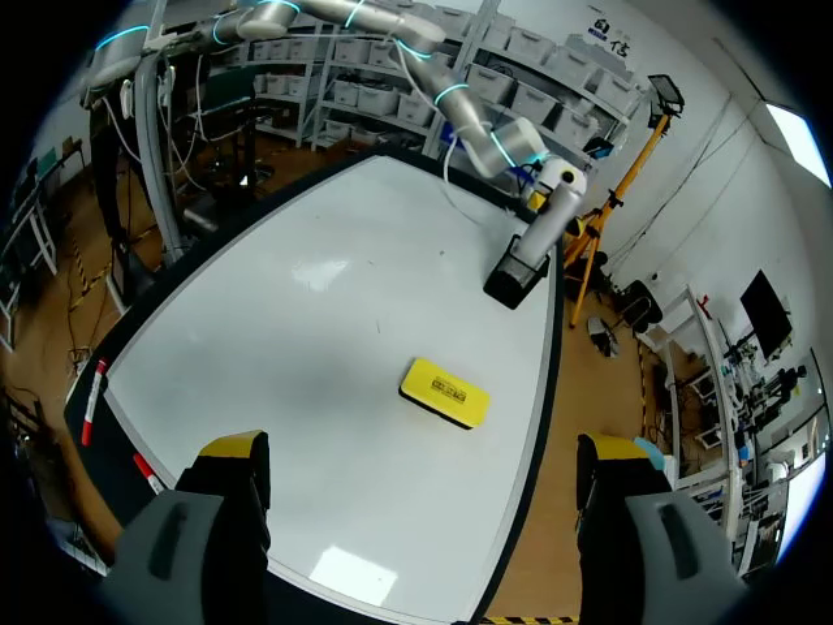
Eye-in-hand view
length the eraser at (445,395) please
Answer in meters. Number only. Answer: 0.111
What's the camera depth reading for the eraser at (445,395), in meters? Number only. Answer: 0.320
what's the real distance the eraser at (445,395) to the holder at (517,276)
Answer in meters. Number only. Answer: 0.243
